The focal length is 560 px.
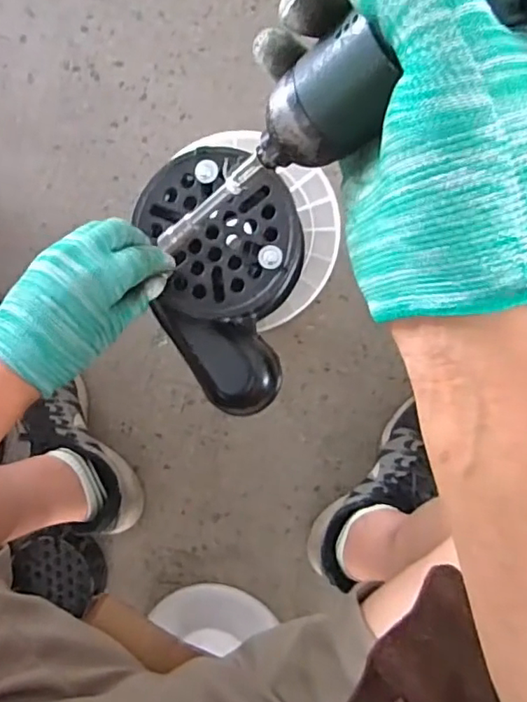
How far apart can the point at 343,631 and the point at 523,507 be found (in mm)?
238

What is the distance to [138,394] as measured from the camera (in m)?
0.761

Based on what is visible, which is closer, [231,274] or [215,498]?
[231,274]

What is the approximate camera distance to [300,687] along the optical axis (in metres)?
0.401

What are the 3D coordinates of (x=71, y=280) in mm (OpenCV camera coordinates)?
(-127, -46, 350)

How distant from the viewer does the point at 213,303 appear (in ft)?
1.474

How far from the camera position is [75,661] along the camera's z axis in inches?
17.33

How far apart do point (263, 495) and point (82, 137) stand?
21.93 inches

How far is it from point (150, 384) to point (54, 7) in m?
0.551

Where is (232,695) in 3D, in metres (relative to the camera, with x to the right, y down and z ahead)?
(-0.026, 0.250, 0.409)

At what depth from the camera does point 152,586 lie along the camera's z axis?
0.748 metres

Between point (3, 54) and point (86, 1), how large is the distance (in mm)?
143

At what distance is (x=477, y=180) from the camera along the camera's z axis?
0.166 metres

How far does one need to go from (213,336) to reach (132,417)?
1.048 ft

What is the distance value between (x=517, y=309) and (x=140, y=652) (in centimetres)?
49.4

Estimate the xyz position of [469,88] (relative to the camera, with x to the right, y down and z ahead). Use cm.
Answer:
(5.5, -7.2, 15.8)

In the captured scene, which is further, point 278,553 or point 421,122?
point 278,553

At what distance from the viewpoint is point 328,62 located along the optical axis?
20.0cm

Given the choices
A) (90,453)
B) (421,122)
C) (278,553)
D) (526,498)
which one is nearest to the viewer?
(421,122)

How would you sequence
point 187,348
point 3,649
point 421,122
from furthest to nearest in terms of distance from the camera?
point 187,348 > point 3,649 > point 421,122

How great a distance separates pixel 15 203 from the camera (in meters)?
0.763

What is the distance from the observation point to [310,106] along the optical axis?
8.30 inches

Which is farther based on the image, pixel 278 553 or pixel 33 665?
pixel 278 553
